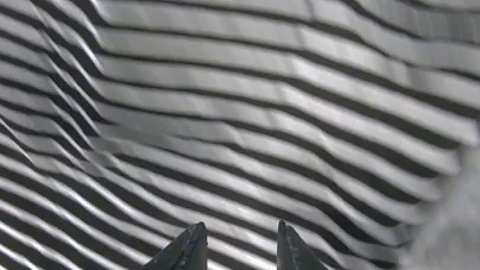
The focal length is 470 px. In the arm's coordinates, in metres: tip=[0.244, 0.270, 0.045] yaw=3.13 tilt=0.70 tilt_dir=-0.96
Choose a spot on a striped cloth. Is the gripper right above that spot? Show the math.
Striped cloth: pixel (223, 99)
Where the gripper would land: (282, 202)
Offset right in the picture ~ -0.023 m
Offset up in the picture ~ 0.038 m
Picture right, in the arm's axes = (cos(yaw), sin(yaw)) = (cos(3.13), sin(3.13)) = (-1.000, 0.012)
Picture up, in the arm's axes = (-sin(yaw), cos(yaw)) = (-0.012, -1.000)
Move = offset right * picture right + offset up * picture up = -0.023 * (-1.000, 0.012) + 0.038 * (-0.012, -1.000) = (0.023, -0.038) m
New position = tip + move = (0.244, 0.270) + (0.023, -0.038) = (0.267, 0.232) m
Distance to move = sqrt(0.023**2 + (-0.038)**2) = 0.044 m
Lined up (within 0.02 m)? 0.044 >= 0.02, so no
